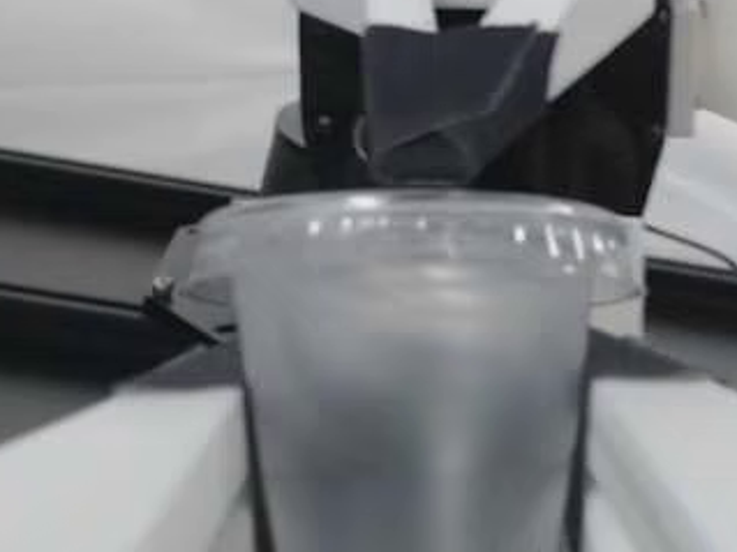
Find the distance between the surface at (x=211, y=72) and the camera. Answer in cm.

about 92.5 cm

Find the distance between the surface at (x=728, y=192) and the camera. Answer in cm.

about 89.6 cm

Find the distance between the surface at (x=15, y=229) and the camera. Answer in cm.

about 69.9 cm

Find the distance between the surface at (x=192, y=86) and the camera. Answer in cm.

about 92.3 cm

Find the distance between the surface at (x=56, y=236) and the camera. Answer in cm.

about 70.0 cm

